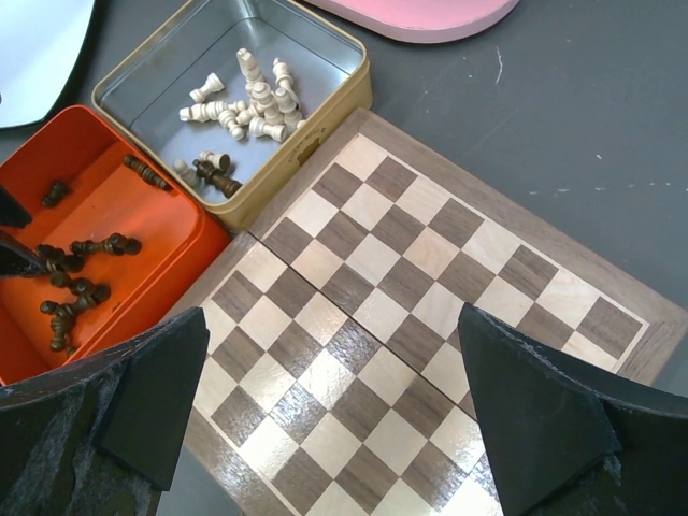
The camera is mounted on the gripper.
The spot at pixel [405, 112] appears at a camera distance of 37.7 cm.
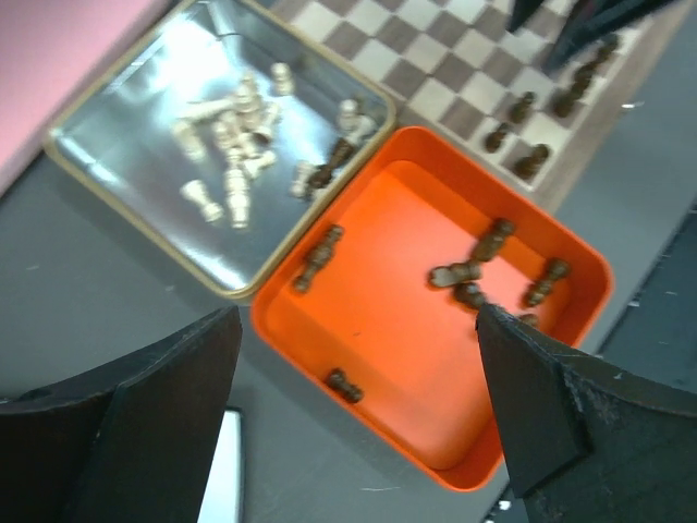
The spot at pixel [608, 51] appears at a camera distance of 32.4 cm.
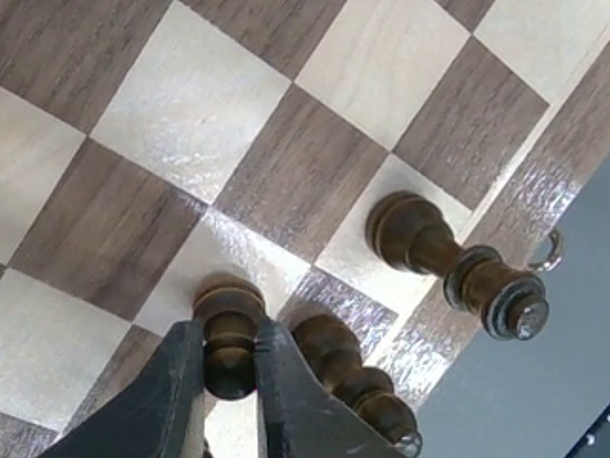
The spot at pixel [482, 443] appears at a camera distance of 25.4 cm.
